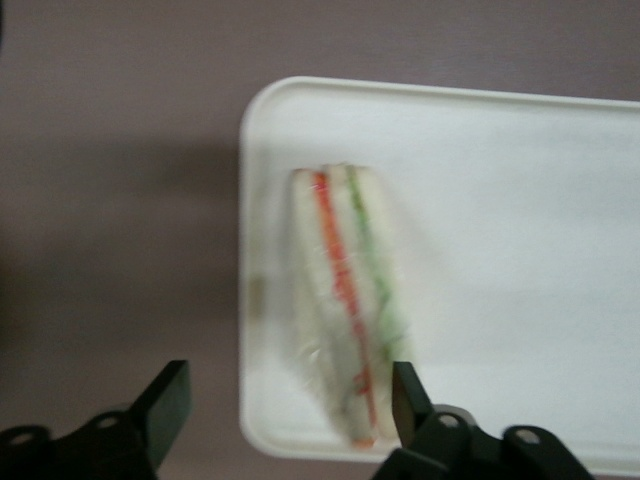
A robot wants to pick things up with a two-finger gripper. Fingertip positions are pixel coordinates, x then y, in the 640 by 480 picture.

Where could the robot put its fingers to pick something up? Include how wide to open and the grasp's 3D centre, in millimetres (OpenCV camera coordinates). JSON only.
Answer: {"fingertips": [[291, 349], [434, 364]], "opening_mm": 68, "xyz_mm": [19, 53, 184]}

